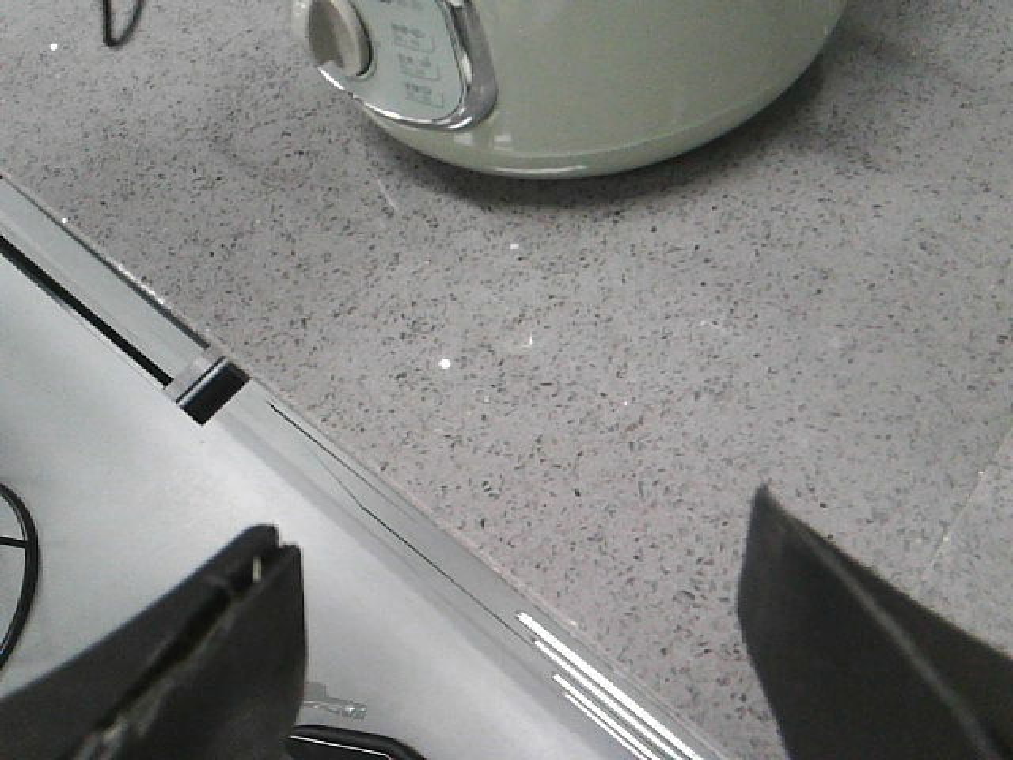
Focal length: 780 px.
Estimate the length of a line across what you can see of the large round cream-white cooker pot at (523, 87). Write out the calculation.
Actual size ≈ 18.1 cm
Opposite edges: (341, 88), (784, 88)
Apparent size = 784 - 341 = 443 px
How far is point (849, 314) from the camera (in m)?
0.30
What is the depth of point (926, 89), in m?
0.35
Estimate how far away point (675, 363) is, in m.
0.30
